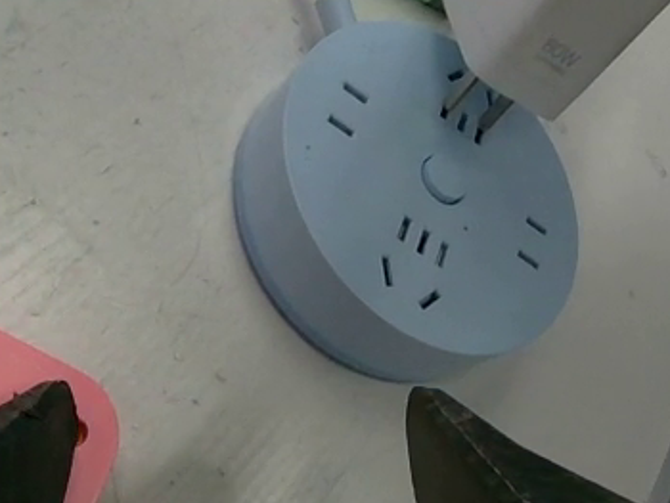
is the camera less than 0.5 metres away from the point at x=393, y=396 Yes
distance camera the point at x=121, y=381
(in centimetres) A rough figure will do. 17
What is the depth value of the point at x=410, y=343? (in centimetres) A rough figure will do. 19
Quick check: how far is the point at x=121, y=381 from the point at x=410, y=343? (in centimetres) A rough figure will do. 7
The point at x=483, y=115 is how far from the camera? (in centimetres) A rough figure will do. 23
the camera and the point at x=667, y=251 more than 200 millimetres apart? Yes
